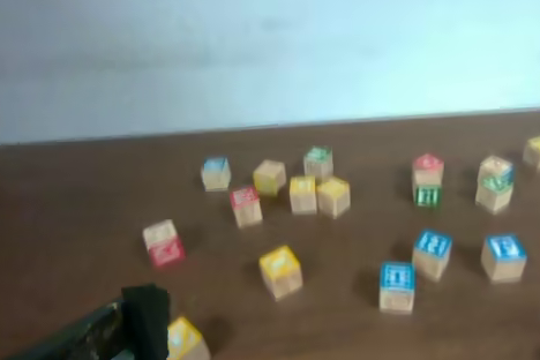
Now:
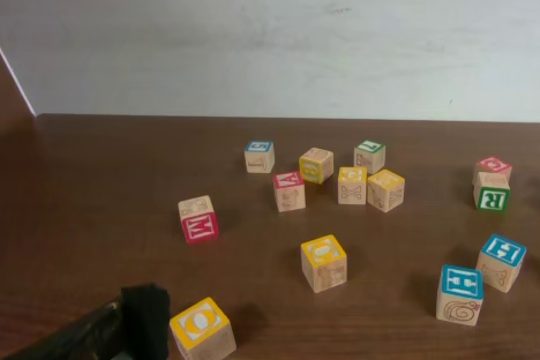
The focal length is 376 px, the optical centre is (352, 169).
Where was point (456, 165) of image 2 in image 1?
[398, 163]
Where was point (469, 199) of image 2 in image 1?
[408, 195]
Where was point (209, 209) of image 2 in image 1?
[172, 233]
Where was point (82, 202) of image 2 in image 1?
[45, 238]
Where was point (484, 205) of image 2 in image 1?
[420, 201]
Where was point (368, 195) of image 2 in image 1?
[318, 202]
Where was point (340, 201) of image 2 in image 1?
[294, 209]
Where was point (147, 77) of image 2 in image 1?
[92, 101]
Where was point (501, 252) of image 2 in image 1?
[431, 245]
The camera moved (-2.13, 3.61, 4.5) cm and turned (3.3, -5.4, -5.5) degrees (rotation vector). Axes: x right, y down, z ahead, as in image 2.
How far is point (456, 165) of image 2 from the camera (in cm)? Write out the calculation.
Same point in image 1: (398, 163)
Lens distortion: small
Without the rotation = (398, 163) rotated by (-3.3, 5.4, 5.5) degrees = (434, 191)
Parallax in y = 191 - 165 = 26 px
Pixels from centre = 191 - 169 = 22 px
Depth = (focal length × move down - pixels from centre × move ahead) / parallax = (376 × 3.61 - 22 × 4.5) / 26 = (1357.36 - 99) / 26 = 1258.36 / 26 = 48.4 cm
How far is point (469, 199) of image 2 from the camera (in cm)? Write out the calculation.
Same point in image 1: (408, 195)
Lens distortion: small
Without the rotation = (408, 195) rotated by (-3.3, 5.4, 5.5) degrees = (441, 225)
Parallax in x = 441 - 469 = -28 px
Pixels from centre = 441 - 352 = 89 px
Depth = (focal length × move right - pixels from centre × move ahead) / parallax = (376 × (-2.13) - 89 × 4.5) / (-28) = (-800.88 - 400.5) / (-28) = -1201.38 / (-28) = 42.9 cm
